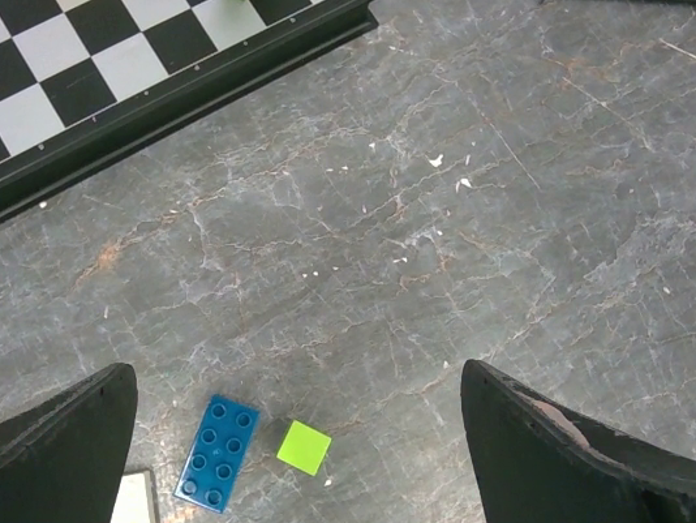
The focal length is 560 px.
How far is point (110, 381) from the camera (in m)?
0.128
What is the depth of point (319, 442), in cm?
32.7
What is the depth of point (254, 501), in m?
0.342
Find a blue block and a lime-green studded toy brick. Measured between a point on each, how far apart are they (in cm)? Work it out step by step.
Blue block: pixel (227, 427), depth: about 33.9 cm
Lime-green studded toy brick: pixel (304, 446), depth: about 32.6 cm
Difference across the image: about 4.7 cm
Depth difference = 33.9 - 32.6 = 1.3 cm
Distance = sqrt(difference across the image^2 + depth difference^2) = sqrt(4.7^2 + 1.3^2) = 4.9 cm
